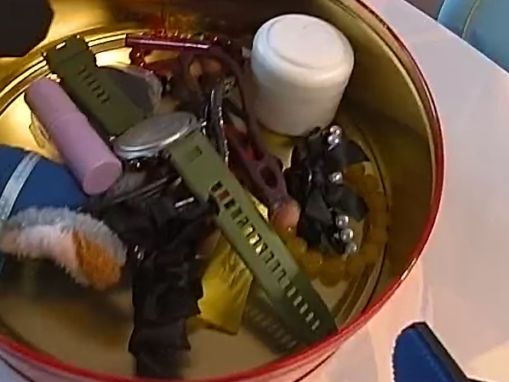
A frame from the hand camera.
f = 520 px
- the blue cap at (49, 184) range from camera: 9 inches.
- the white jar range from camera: 11 inches.
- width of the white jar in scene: 2 inches.
